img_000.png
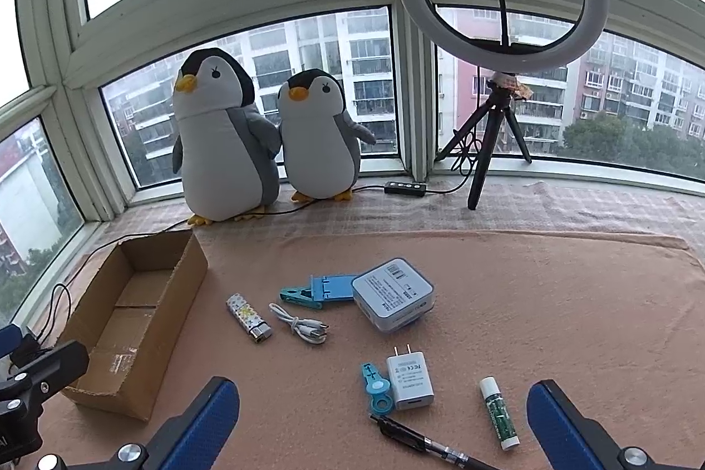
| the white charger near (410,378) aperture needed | 0.036 m |
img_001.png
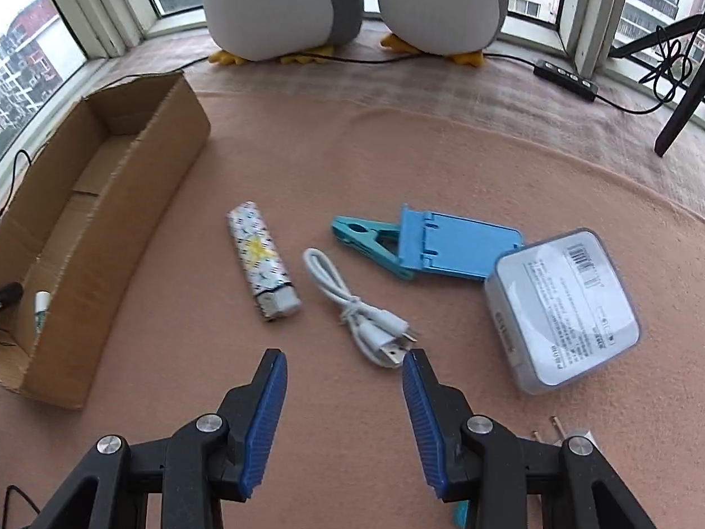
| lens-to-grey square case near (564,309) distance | 0.138 m |
